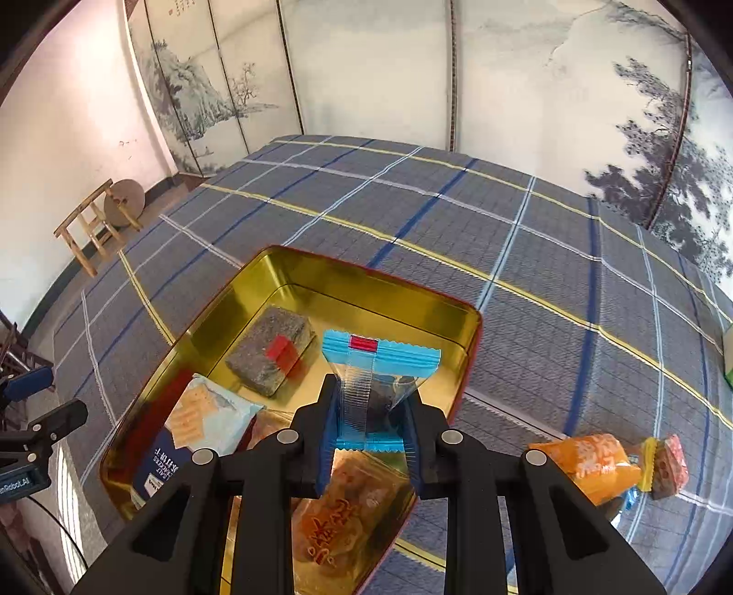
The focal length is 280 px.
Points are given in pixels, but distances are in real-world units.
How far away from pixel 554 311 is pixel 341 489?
21.7 cm

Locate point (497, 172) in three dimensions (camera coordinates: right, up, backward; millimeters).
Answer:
(205, 218, -375)

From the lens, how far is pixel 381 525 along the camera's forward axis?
114 millimetres

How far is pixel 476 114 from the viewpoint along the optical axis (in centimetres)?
47.1

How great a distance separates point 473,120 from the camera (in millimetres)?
488

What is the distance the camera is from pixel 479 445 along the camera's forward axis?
0.07 m

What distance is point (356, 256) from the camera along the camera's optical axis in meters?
0.27

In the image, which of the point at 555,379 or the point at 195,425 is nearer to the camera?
the point at 195,425

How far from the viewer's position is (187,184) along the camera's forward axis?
1569 mm

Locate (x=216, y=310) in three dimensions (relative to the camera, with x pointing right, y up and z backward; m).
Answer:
(-0.113, 0.000, -0.188)

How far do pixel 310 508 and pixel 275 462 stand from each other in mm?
86

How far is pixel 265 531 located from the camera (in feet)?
0.14

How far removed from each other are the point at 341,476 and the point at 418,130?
70.7cm

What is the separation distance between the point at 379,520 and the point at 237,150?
4.849ft

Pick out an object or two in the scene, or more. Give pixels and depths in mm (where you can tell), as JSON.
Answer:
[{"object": "red label", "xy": [285, 354], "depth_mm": 185}, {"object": "sea salt soda cracker pack", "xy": [192, 425], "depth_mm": 145}, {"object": "orange snack bag", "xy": [586, 462], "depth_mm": 105}, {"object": "blue-edged clear snack packet", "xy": [380, 357]}, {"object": "gold-lined red tin", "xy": [366, 279], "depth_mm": 195}, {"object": "small red-wrapped snack", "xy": [669, 466]}]

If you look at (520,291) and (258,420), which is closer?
(258,420)

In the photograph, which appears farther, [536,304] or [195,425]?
[536,304]

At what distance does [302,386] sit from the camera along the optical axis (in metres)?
0.19
